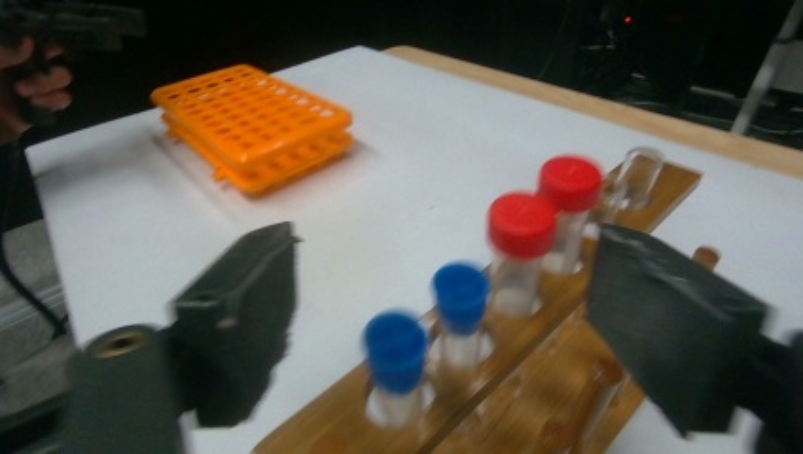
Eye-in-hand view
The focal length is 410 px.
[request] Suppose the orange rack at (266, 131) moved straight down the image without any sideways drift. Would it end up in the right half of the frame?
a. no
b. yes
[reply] a
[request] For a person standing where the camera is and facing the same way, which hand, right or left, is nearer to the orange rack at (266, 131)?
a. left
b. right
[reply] a
